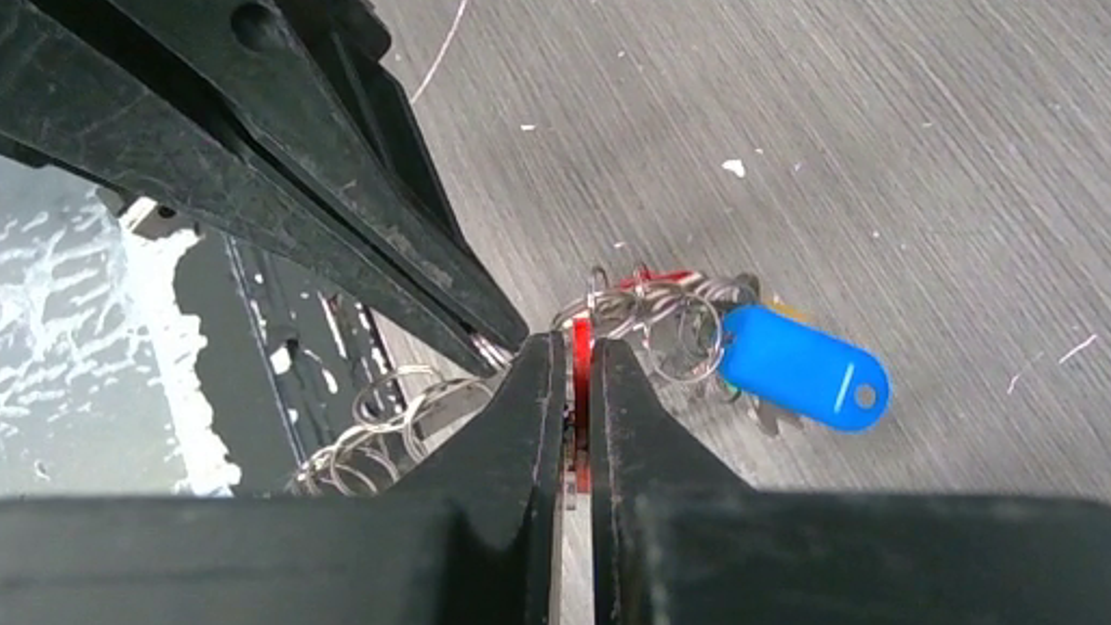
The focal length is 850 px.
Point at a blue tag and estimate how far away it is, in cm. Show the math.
Position in the image: (783, 362)
Edges: (724, 337), (886, 404)
Apparent size = sqrt((886 - 724)^2 + (404 - 337)^2) = 175 px
True size ≈ 4.7 cm
Distance = focal length * true size / apparent size = 850 * 4.7 / 175 = 22.8 cm
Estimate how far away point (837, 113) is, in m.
0.37
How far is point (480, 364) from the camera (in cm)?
17.6
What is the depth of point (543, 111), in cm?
42.1
